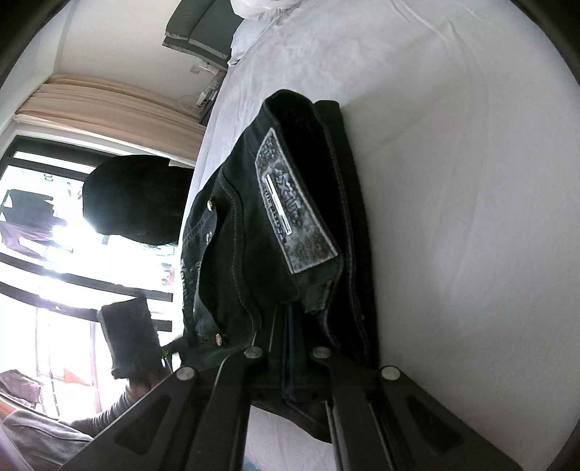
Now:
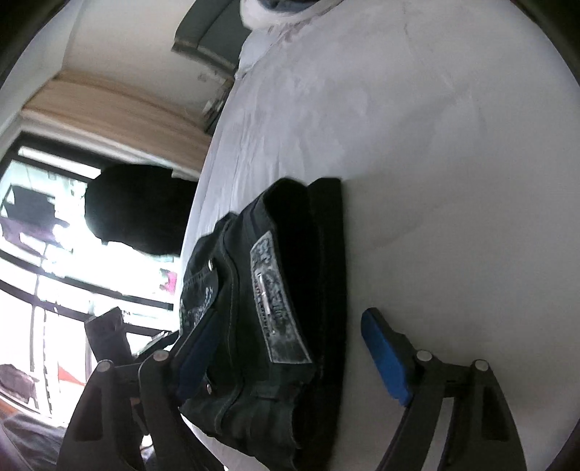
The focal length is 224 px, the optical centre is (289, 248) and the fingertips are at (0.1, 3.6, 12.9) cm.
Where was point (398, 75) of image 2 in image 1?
[386, 24]
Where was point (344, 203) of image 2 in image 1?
[345, 122]
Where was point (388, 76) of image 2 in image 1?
[377, 26]
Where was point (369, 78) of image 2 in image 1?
[359, 31]
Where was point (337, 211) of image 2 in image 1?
[339, 126]
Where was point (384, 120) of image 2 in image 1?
[375, 56]
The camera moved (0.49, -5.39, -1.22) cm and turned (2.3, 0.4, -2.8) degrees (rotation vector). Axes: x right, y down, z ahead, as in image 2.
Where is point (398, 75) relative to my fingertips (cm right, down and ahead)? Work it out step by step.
In image 1: (386, 24)
Lens distortion: too large to triangulate
Depth: about 13.8 cm
Right of the camera: about 10.0 cm
Down from the camera: about -15.7 cm
From the fingertips = (right, down, depth) - fingertips = (10.0, -15.7, 13.8) - (0.1, 3.6, 12.9) = (9.9, -19.3, 0.9) cm
Between the fingers? no
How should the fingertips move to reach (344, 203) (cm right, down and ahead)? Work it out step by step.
In image 1: (345, 122)
Lens distortion: too large to triangulate
Depth: about 15.7 cm
Right of the camera: about 4.1 cm
Down from the camera: about -3.3 cm
From the fingertips = (right, down, depth) - fingertips = (4.1, -3.3, 15.7) - (0.1, 3.6, 12.9) = (4.0, -6.9, 2.8) cm
Between the fingers? no
